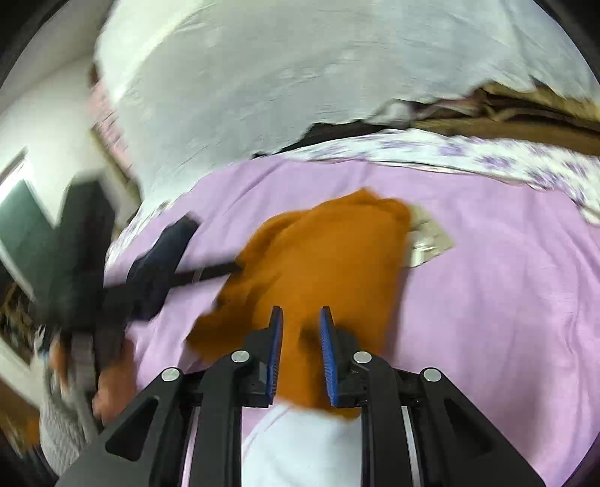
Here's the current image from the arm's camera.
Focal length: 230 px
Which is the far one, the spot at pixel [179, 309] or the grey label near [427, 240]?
spot at pixel [179, 309]

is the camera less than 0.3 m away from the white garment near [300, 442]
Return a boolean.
true

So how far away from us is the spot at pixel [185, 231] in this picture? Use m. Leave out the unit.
0.403

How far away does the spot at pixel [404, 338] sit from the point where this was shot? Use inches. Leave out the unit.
6.4

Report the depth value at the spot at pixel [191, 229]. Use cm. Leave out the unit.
42.0

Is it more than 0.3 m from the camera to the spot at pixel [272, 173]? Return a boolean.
true

